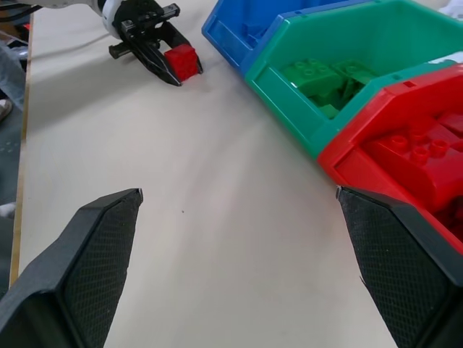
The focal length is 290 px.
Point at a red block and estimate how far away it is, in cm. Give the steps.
Pixel: (182, 58)
Edge pixels: (176, 47), (192, 75)
Apparent size = √((192 − 176)² + (75 − 47)²) = 32 px
Actual size ≈ 3.5 cm
Distance from the camera = focal length × actual size ÷ apparent size = 290 × 3.5 ÷ 32 = 31.7 cm
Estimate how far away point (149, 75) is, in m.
0.349
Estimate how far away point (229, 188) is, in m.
0.242
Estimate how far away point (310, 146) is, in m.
0.218
